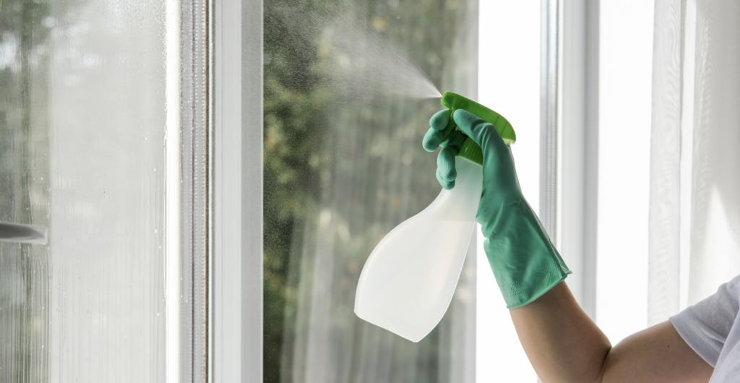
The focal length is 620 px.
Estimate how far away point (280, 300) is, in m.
0.688
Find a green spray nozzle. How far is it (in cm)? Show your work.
Pixel: (482, 113)
Edge pixels: (441, 97), (511, 144)
Size in the image = √((511 − 441)² + (144 − 97)²) = 84 px
True size ≈ 8.9 cm
Depth = focal length × true size / size in the image = 620 × 8.9 / 84 = 65.7 cm
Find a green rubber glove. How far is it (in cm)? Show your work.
Pixel: (500, 212)
Edge pixels: (449, 110), (542, 294)
Size in the image = √((542 − 449)² + (294 − 110)²) = 206 px
True size ≈ 22.4 cm
Depth = focal length × true size / size in the image = 620 × 22.4 / 206 = 67.4 cm
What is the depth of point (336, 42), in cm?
70.6
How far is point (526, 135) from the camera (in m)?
0.941
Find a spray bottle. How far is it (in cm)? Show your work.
Pixel: (428, 245)
Edge pixels: (388, 329), (492, 112)
Size in the image = √((492 − 388)² + (329 − 112)²) = 241 px
True size ≈ 24.7 cm
Depth = focal length × true size / size in the image = 620 × 24.7 / 241 = 63.5 cm
